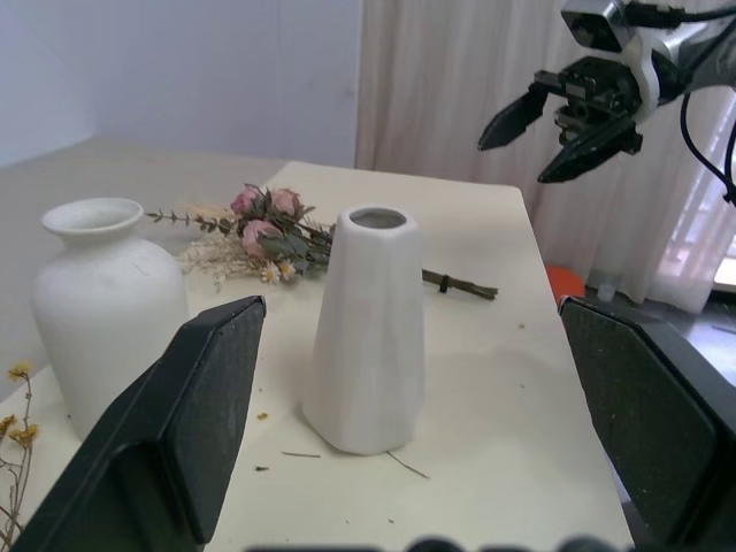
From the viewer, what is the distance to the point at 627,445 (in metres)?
0.08

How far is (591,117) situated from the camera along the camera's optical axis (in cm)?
34.5

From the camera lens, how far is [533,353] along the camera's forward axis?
373 mm

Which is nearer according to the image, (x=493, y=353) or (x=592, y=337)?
(x=592, y=337)

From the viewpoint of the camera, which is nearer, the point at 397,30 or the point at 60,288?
the point at 60,288

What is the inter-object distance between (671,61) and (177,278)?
0.39 meters

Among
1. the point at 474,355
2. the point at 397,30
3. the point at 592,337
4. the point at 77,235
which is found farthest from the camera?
the point at 397,30

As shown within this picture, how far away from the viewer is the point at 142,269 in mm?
243

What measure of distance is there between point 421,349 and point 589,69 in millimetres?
266

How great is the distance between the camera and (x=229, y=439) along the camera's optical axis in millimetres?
79

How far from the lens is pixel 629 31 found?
1.063ft

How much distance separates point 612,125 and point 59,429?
0.43 m

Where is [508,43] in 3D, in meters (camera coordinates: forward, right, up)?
(1.313, 0.417, 0.700)

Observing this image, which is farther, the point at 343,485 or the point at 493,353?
the point at 493,353

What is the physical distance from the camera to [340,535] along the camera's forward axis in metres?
0.23

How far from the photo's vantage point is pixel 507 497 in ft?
0.85

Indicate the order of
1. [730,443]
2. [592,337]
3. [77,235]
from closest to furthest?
[730,443], [592,337], [77,235]

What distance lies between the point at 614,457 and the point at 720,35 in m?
0.40

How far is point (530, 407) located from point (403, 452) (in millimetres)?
103

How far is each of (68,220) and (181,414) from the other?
0.23 meters

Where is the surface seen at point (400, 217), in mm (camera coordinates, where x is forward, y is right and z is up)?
(241, 18, 33)

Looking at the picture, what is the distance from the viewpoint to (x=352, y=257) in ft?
0.75

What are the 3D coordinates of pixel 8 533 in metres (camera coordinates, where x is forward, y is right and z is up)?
(0.226, -0.182, -0.129)
